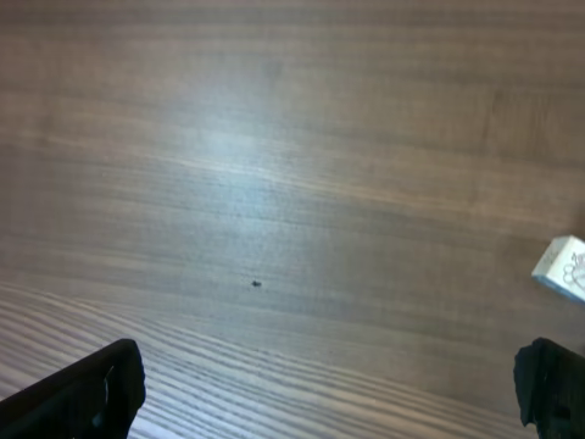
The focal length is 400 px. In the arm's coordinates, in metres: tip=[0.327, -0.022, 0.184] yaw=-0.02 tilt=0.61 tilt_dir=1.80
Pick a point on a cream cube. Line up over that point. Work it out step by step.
Cream cube: pixel (573, 268)
Where the gripper would land: (380, 302)
Offset right in the image ≈ 0.119 m
Offset up in the image ≈ 0.023 m
Image right, in the arm's axes = (cos(yaw), sin(yaw)) = (cos(-0.02), sin(-0.02)) = (1.000, -0.020)
Image up, in the arm's axes = (-sin(yaw), cos(yaw)) = (0.020, 1.000)
Move = offset right · image right + offset up · image up = 0.119 · (1.000, -0.020) + 0.023 · (0.020, 1.000) = (0.119, 0.021) m
Target = tip + move = (0.327, -0.022) + (0.119, 0.021) = (0.446, -0.001) m
Distance to move = √(0.119² + 0.021²) = 0.121 m
Already lined up (within 0.02 m)? 0.121 ≥ 0.02, so no
